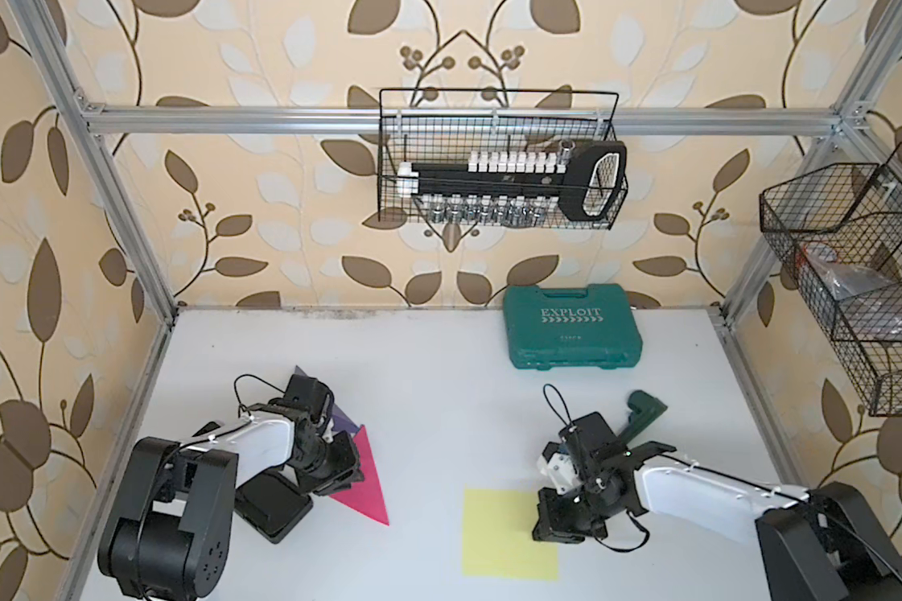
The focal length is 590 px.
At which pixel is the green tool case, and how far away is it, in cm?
(571, 324), 113.8 cm
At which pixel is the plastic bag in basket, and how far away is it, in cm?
(867, 303), 71.1 cm
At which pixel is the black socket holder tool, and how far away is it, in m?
(579, 180), 0.855 m
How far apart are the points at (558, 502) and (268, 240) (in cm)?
72.2
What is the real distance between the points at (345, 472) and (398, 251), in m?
0.482
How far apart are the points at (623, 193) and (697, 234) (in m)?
0.357
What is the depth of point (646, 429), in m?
1.038
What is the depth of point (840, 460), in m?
0.958
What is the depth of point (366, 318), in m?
1.224
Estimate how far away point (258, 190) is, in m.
1.057
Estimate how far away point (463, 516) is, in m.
0.943
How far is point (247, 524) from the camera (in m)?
0.922
